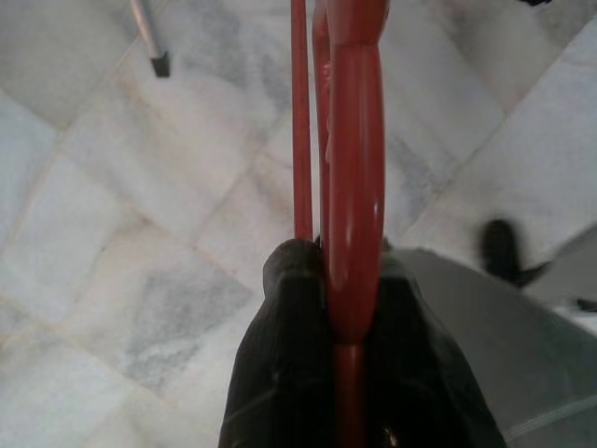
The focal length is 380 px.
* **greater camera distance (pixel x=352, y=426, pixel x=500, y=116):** pixel x=500, y=116
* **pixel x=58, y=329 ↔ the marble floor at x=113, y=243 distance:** 17.2 cm
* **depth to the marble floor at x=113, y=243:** 63.0 cm
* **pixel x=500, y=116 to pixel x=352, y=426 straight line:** 70.2 cm
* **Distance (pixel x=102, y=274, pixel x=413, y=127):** 57.4 cm
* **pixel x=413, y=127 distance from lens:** 64.1 cm
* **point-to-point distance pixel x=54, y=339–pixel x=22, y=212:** 21.6 cm
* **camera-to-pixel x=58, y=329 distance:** 63.2 cm
